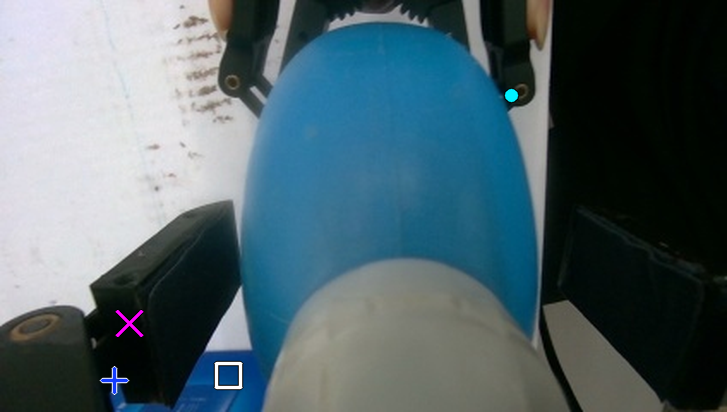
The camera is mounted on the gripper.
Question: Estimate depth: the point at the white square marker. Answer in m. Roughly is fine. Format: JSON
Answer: {"answer_m": 0.29}

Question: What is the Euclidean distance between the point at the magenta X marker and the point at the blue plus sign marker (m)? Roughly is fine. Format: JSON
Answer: {"answer_m": 0.01}

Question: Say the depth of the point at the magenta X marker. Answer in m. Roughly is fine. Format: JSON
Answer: {"answer_m": 0.06}

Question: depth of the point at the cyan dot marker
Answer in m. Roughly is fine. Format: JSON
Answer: {"answer_m": 0.12}

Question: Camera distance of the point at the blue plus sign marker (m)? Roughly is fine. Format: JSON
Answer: {"answer_m": 0.06}

